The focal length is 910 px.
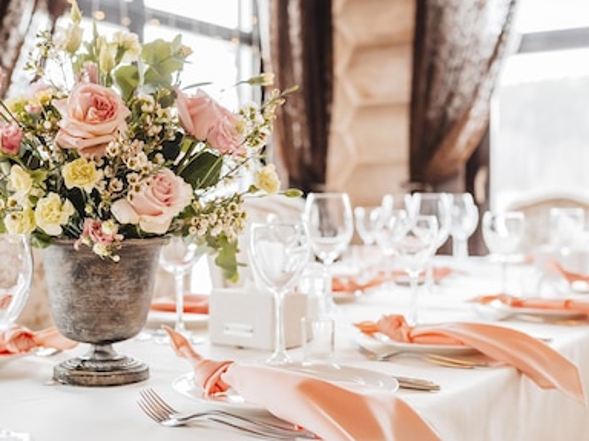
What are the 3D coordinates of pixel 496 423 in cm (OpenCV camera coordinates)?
(27, 27, 125)

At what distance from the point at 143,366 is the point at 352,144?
4530 mm

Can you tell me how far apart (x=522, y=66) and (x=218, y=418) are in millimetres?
4809

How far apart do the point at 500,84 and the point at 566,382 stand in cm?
438

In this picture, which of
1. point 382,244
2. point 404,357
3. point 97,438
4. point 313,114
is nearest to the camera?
point 97,438

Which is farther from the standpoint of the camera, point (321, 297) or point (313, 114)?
point (313, 114)

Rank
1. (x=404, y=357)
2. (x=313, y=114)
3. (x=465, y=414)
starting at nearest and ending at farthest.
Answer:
1. (x=465, y=414)
2. (x=404, y=357)
3. (x=313, y=114)

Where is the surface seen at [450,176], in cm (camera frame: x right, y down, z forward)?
(91, -26, 538)

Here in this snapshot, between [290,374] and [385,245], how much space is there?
3.63 ft

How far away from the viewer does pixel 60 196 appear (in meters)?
1.17

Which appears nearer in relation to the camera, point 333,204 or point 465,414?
point 465,414

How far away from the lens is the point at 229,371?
103cm

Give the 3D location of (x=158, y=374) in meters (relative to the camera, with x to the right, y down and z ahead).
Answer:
(-0.19, 0.22, 1.29)

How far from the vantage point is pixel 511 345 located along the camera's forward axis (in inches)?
52.6

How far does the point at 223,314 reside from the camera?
5.00 ft

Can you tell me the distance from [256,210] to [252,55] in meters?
2.23

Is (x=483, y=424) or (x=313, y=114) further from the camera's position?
(x=313, y=114)

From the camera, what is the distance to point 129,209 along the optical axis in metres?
1.13

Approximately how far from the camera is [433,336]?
141 centimetres

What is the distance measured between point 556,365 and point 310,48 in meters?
4.27

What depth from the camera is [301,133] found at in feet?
17.3

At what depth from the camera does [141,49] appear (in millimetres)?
1215

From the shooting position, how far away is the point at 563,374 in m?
1.31
